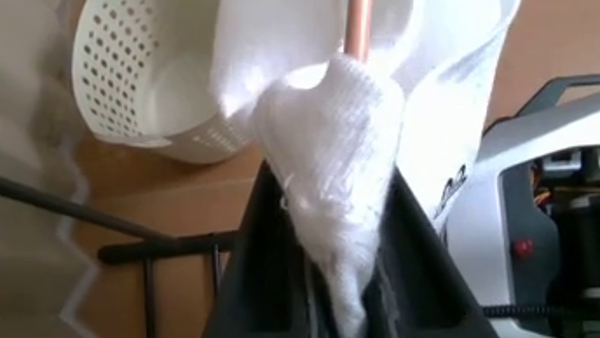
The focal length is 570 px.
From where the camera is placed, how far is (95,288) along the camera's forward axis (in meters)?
1.283

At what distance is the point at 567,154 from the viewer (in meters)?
1.038

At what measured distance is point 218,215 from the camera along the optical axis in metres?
1.280

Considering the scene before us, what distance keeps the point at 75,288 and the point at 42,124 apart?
1.231 feet

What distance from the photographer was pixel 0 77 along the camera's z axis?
99.6 cm

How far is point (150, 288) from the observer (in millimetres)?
1257

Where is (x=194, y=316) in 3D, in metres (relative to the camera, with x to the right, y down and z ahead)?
(-0.234, 0.326, 1.238)

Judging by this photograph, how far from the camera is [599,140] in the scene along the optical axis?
0.977 meters

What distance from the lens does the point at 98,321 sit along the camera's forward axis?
4.142 feet

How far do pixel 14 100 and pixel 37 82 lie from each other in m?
0.077

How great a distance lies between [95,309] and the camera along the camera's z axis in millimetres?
1269

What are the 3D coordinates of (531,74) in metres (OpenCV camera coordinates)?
(0.473, -0.195, 1.176)

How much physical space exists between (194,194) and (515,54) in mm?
762

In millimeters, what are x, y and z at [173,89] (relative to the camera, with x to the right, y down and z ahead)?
(-278, -175, 1241)

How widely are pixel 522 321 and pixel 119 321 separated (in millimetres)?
842

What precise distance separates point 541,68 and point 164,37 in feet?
2.605

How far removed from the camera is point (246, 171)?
1294 millimetres
